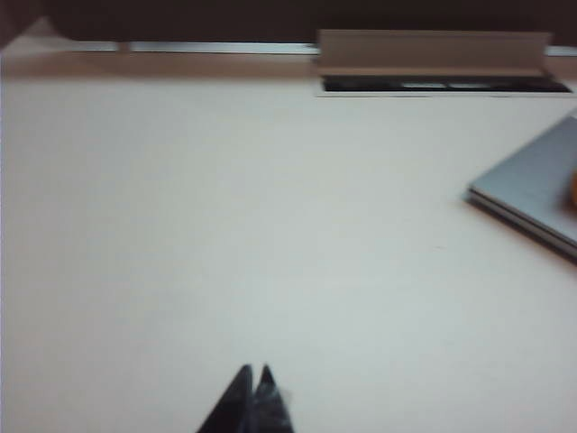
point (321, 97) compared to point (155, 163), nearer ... point (155, 163)
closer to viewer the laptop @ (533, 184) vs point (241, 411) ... point (241, 411)
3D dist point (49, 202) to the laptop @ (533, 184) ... 475 millimetres
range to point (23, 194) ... 409 millimetres
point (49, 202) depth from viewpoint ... 402 millimetres
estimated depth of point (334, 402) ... 262 millimetres
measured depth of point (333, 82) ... 625 millimetres
